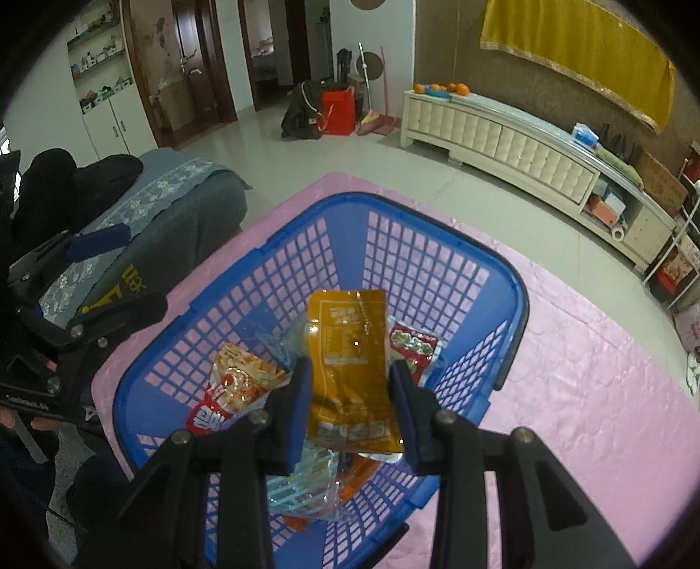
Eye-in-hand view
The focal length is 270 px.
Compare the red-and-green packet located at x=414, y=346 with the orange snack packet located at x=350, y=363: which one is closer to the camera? Should be the orange snack packet.
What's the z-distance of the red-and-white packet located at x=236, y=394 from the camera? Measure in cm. Roughly 17 cm from the viewpoint.
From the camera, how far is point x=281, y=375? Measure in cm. The camera is 19 cm from point x=281, y=375.
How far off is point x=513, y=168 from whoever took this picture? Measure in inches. Maybe 40 in.
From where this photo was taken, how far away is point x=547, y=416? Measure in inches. Depth: 8 in.
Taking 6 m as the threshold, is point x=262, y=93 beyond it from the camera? No.
